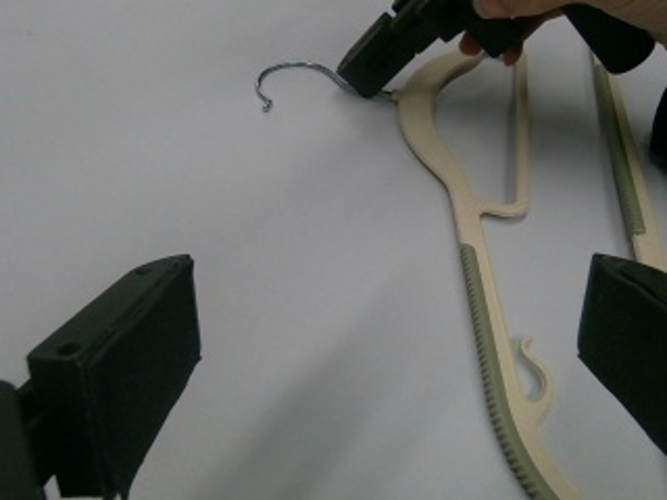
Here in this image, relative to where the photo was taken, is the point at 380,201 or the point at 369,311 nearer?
the point at 369,311

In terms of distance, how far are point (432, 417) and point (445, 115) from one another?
0.549 feet

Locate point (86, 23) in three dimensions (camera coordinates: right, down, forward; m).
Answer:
(-0.156, -0.143, 0.286)

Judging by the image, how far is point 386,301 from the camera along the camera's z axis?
175 mm

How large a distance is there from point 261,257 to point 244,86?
0.121 meters

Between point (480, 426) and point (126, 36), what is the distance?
290mm

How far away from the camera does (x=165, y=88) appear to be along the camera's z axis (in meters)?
0.250

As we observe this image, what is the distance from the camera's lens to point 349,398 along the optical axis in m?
0.151

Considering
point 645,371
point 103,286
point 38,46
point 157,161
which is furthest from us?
point 38,46

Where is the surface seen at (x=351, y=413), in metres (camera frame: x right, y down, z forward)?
(0.006, 0.054, 0.148)

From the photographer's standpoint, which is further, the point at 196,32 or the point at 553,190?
the point at 196,32

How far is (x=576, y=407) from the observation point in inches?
6.04

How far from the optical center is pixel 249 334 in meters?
0.163

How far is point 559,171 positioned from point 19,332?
244mm

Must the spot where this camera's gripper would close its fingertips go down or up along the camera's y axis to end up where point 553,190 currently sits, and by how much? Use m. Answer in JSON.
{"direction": "up", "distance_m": 0.037}

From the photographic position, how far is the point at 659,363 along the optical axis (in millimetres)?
74

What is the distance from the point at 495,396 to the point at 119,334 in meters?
0.126

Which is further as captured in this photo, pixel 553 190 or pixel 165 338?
pixel 553 190

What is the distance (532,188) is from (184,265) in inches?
7.27

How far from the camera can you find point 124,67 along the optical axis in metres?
0.259

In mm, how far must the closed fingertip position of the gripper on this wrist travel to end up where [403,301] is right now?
65

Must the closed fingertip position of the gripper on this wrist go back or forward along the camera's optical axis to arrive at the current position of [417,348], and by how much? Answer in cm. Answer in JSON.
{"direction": "forward", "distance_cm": 5.0}

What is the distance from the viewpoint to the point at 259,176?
213 mm

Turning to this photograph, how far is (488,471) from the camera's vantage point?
0.139m

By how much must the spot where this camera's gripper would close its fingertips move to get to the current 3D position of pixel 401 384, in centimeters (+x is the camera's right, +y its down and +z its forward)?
(1.2, 3.9, 4.2)

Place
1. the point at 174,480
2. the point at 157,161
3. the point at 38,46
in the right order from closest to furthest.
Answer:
the point at 174,480 < the point at 157,161 < the point at 38,46

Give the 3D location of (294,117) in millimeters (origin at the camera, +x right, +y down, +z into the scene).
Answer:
(-20, -70, 241)
